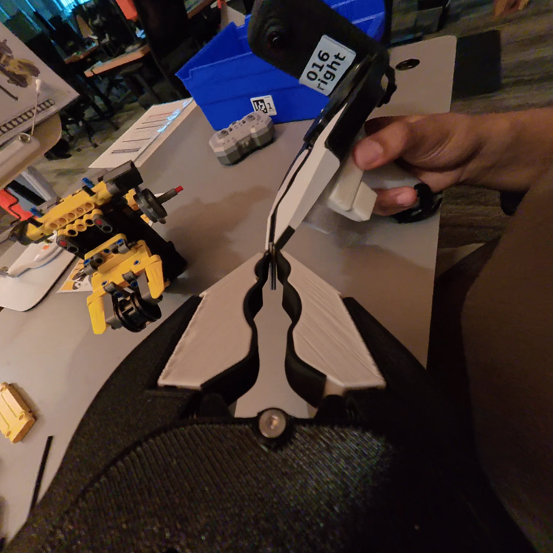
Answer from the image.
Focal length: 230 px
pixel <254, 279> depth value ... 11 centimeters
pixel <202, 52> z-depth ... 42 centimeters
estimated 3D distance, pixel <412, 238> to pixel <6, 94> ... 52 centimeters
pixel <139, 64> camera depth ... 162 centimeters
depth reading for pixel <511, 460> ... 12 centimeters
pixel <6, 94> or pixel <92, 121> farther away ... pixel <92, 121>
pixel <412, 238> z distance from camera ... 22 centimeters
